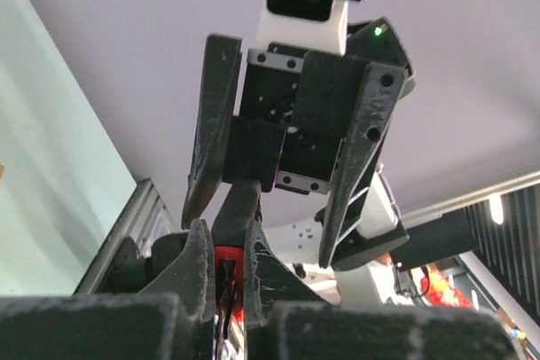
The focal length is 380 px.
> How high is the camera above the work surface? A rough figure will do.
350 mm
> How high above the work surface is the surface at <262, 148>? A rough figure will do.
326 mm
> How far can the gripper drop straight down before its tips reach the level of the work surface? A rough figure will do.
315 mm
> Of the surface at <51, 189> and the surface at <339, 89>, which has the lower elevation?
The surface at <51, 189>
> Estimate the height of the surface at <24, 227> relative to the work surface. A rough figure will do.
0 mm
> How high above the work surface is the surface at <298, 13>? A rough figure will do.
377 mm
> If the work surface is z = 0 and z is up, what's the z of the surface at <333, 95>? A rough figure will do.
380 mm
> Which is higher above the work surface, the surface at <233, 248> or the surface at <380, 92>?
The surface at <380, 92>
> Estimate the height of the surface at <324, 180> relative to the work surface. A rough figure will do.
357 mm
